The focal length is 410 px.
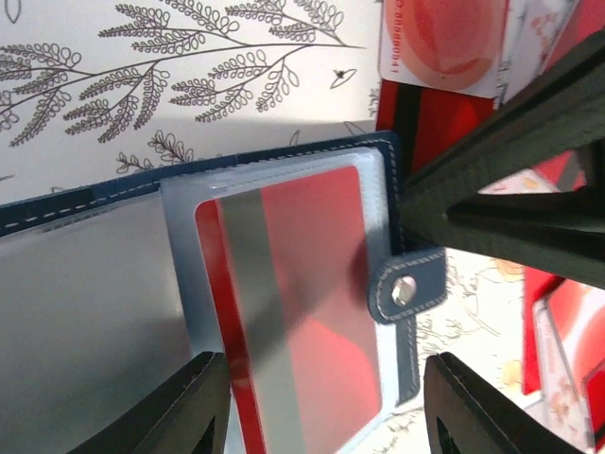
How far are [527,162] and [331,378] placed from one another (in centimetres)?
8.4

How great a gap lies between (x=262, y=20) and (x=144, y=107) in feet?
0.139

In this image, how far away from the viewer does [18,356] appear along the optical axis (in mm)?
100

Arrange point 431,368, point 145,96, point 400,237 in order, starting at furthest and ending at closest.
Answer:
point 400,237 > point 145,96 > point 431,368

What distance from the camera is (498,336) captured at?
178 millimetres

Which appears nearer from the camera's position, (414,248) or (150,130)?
(150,130)

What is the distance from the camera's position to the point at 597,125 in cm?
8.9

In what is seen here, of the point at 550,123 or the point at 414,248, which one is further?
the point at 414,248

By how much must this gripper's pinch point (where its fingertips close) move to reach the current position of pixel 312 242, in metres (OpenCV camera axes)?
(-0.003, -0.030, 0.022)

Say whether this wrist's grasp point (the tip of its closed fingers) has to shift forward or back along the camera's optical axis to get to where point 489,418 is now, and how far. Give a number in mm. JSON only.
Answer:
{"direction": "back", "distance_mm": 35}

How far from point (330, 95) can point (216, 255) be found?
2.51 inches

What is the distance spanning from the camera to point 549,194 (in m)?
0.138

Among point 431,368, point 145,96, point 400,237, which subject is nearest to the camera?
point 431,368

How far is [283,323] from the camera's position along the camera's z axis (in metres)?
0.115

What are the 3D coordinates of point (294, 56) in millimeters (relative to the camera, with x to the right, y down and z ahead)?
(-2, -52, 124)

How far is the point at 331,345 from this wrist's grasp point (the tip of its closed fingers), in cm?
3.1

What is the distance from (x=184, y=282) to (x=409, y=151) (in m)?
0.089

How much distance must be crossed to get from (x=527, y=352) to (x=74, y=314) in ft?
0.613

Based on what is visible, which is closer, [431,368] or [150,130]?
[431,368]

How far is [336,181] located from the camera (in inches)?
4.70

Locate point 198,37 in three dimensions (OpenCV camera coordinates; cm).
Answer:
(-2.8, -5.2, 11.3)

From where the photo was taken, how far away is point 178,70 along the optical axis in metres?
0.112

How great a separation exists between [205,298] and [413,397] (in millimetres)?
93

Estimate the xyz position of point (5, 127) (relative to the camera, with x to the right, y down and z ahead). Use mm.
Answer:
(-70, -24, 99)

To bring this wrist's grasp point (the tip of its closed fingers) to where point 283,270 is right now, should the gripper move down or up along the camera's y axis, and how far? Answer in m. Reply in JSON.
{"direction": "up", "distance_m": 0.022}

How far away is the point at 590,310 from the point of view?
198mm

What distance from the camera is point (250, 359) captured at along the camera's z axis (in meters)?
0.112
